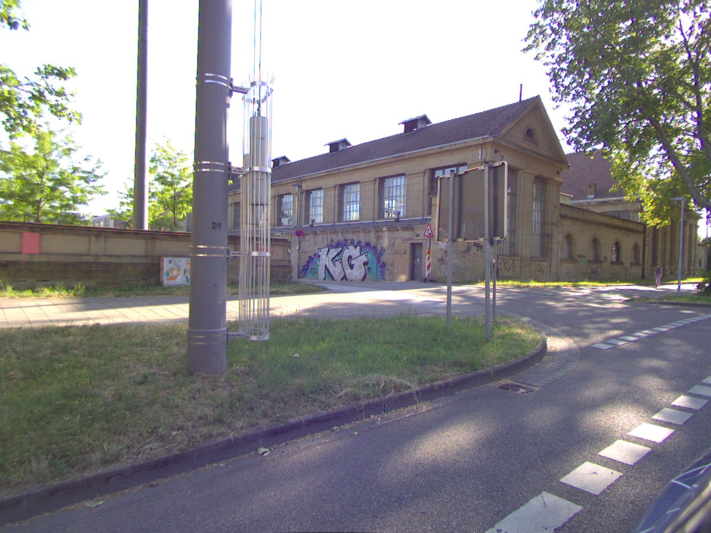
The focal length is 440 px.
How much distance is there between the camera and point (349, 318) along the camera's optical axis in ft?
28.6

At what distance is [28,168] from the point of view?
17.7 meters

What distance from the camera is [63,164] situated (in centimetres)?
1787

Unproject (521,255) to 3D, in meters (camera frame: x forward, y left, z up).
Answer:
(27.64, -10.13, 0.68)

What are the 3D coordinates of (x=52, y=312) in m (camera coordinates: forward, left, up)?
(7.88, 5.62, -0.82)

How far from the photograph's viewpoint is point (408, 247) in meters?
24.2

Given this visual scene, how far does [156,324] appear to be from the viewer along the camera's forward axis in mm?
7208

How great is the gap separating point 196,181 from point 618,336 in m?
8.49

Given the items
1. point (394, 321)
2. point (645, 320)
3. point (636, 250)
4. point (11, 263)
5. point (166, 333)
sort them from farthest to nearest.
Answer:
point (636, 250) → point (645, 320) → point (11, 263) → point (394, 321) → point (166, 333)

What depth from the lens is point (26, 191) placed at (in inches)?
623

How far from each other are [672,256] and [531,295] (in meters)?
44.1

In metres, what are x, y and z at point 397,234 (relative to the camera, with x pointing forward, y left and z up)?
(24.72, -2.28, 1.70)

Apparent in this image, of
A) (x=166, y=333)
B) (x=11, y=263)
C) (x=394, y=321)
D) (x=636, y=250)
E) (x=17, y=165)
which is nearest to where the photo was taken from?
(x=166, y=333)

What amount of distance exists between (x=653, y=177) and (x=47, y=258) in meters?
44.5

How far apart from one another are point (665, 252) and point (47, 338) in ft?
187

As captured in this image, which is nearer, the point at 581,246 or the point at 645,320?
the point at 645,320

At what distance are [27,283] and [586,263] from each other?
3558cm

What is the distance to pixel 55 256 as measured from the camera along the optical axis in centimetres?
1115

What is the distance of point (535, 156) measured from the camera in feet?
93.3

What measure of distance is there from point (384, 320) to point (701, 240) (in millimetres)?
67600

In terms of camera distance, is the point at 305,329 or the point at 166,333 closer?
the point at 166,333

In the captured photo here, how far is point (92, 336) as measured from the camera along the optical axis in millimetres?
6239

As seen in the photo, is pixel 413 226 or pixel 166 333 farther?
pixel 413 226
